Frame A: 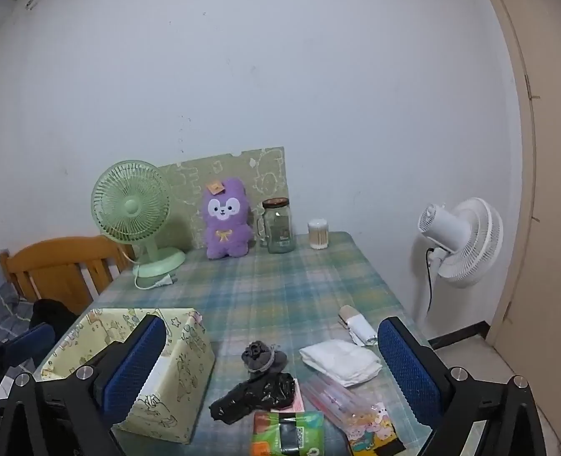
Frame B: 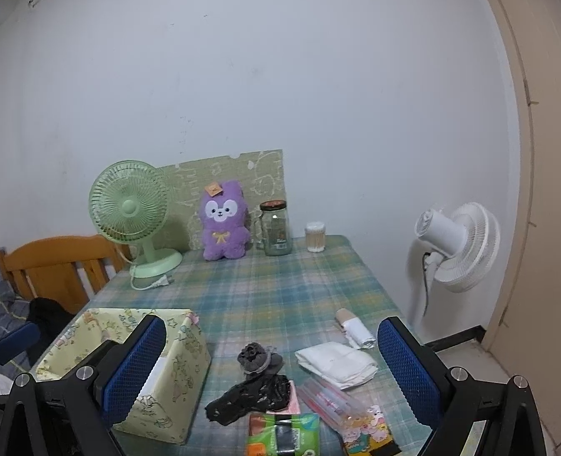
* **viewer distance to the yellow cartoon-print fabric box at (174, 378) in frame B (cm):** 21
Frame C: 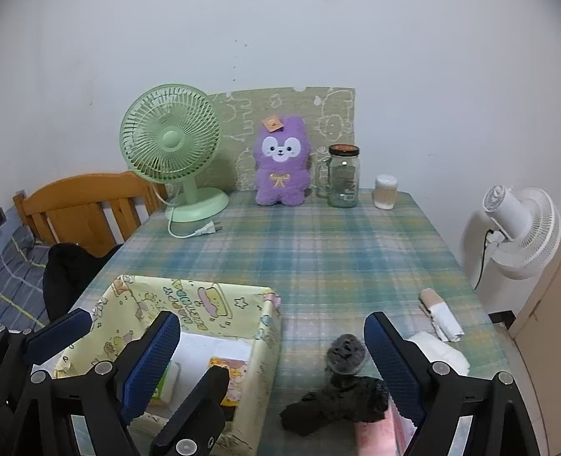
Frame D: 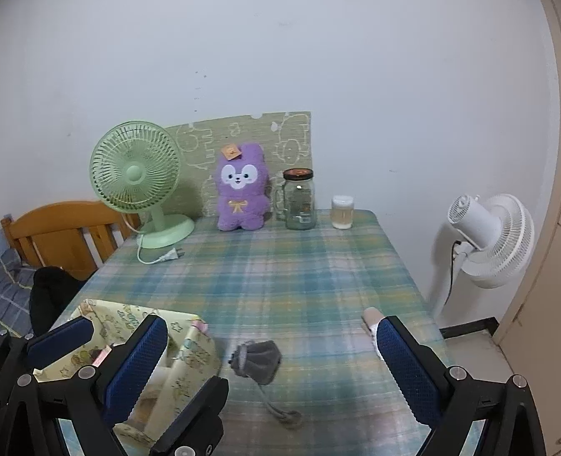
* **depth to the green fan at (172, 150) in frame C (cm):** 46
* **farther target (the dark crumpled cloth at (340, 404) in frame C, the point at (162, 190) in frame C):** point at (162, 190) in frame C
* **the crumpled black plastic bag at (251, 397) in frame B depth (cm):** 23
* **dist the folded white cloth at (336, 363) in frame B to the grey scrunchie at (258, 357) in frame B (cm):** 9
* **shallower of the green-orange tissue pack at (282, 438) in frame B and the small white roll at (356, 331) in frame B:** green-orange tissue pack
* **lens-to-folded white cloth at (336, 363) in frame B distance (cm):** 27
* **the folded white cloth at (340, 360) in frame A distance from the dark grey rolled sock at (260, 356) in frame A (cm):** 10
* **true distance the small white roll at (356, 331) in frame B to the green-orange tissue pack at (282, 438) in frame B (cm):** 21
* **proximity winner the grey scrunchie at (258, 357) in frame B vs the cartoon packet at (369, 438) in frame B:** cartoon packet
